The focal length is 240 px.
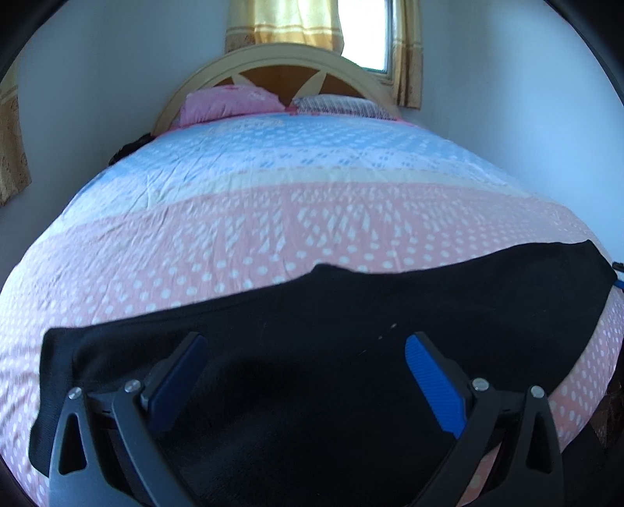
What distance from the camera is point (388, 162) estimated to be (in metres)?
0.451

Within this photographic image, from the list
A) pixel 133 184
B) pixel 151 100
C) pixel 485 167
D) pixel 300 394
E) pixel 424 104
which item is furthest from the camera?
pixel 424 104

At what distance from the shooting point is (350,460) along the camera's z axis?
85mm

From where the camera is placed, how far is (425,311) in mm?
148

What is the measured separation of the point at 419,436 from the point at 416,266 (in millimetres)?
152

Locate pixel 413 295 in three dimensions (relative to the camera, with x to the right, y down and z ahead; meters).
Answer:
(0.078, 0.021, 0.160)

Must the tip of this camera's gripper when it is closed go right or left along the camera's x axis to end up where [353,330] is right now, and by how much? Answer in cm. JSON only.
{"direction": "right", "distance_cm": 3.0}

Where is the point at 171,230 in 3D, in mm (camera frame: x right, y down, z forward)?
(-158, -43, 248)

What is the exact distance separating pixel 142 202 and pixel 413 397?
1.382 ft

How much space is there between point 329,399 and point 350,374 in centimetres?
1.8

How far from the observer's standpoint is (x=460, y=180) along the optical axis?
0.413m

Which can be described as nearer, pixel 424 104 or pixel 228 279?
pixel 228 279

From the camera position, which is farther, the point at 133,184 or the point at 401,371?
the point at 133,184

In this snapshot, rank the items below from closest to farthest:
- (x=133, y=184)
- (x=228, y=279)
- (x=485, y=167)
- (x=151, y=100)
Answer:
(x=228, y=279)
(x=133, y=184)
(x=485, y=167)
(x=151, y=100)

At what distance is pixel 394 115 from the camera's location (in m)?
1.527

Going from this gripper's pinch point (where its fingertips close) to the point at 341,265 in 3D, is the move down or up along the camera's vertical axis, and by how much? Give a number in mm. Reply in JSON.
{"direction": "up", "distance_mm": 36}

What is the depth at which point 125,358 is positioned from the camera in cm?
11.1

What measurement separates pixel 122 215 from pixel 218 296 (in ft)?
0.902

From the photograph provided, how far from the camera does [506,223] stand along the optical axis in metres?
0.279

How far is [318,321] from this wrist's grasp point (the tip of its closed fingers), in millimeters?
20

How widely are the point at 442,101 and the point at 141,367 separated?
2.482 metres

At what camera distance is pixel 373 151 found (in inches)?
20.30

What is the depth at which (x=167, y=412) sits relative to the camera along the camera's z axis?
0.060 m

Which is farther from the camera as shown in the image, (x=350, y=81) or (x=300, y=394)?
(x=350, y=81)

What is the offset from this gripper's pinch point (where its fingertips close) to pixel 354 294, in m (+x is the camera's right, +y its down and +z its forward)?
(0.034, -0.016, 0.031)

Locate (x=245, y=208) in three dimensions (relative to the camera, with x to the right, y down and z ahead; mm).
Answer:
(-73, -72, 280)

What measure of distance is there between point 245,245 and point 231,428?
16.5 centimetres
